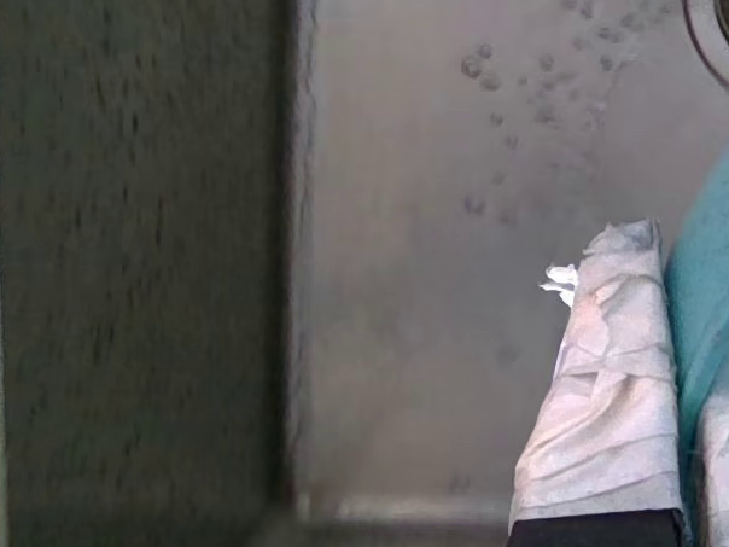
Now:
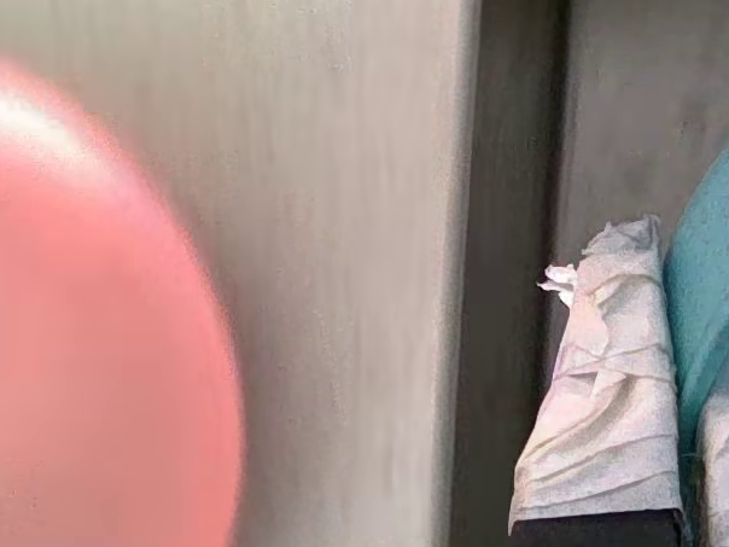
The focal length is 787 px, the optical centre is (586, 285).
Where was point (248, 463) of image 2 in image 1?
out of view
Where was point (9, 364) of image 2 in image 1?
out of view
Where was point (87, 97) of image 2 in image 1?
out of view
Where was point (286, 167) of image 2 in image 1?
out of view
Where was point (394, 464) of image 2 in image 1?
out of view
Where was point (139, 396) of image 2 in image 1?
out of view
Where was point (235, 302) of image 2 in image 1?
out of view
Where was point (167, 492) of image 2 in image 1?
out of view
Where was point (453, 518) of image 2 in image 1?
out of view
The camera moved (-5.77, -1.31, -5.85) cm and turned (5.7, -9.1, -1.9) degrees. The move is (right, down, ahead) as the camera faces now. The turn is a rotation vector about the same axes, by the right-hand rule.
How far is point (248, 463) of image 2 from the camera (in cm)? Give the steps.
In image 1: out of view, so can't triangulate
Estimated depth: about 22.6 cm
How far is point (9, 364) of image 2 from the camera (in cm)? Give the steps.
In image 1: out of view, so can't triangulate
Estimated depth: about 21.9 cm
